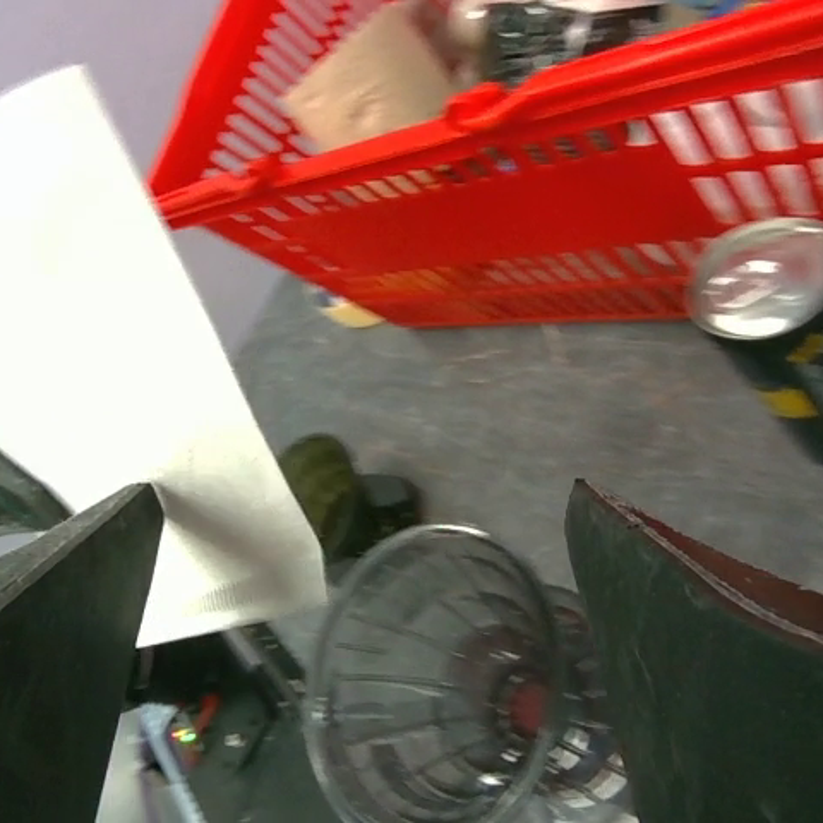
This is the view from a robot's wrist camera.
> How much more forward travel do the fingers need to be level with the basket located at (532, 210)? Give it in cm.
23.0
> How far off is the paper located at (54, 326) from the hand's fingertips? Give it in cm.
7.2
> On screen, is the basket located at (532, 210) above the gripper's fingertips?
yes
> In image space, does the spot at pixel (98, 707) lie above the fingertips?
no
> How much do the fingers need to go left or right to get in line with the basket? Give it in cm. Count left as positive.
-8.4
